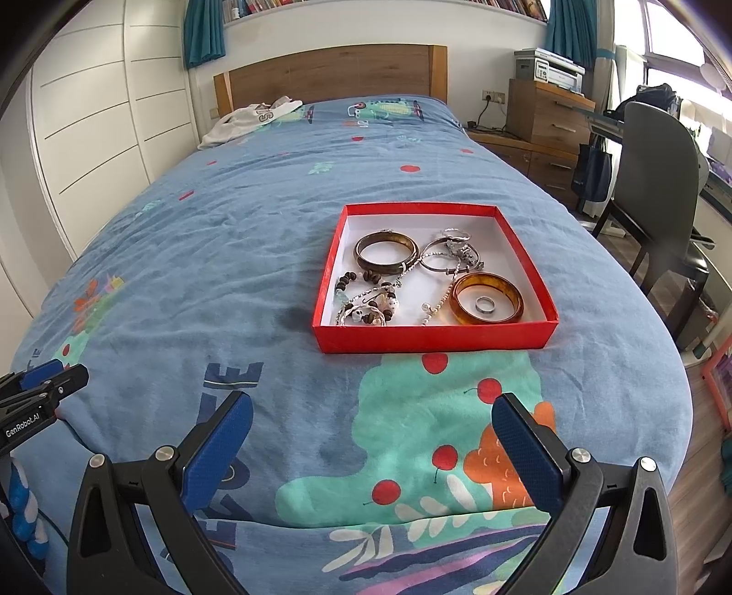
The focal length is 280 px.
viewer distance to pixel 190,186 = 0.615 meters
measured depth of pixel 469,390 = 0.197 meters
camera range to pixel 212,312 = 0.276 meters
shallower of pixel 516,208 and pixel 300,463 = pixel 300,463
distance from camera to pixel 417,177 = 0.508 meters
camera-to-pixel 444,493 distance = 0.157 meters
distance between pixel 300,463 and pixel 417,177 = 0.519 meters
